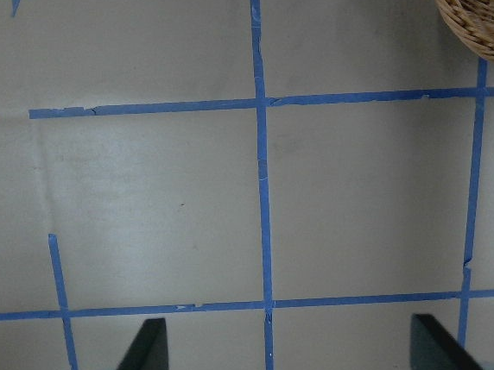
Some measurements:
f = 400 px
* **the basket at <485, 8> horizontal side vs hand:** right
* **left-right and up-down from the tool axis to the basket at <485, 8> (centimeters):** right 22, then up 21
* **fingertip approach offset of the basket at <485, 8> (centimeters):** 26
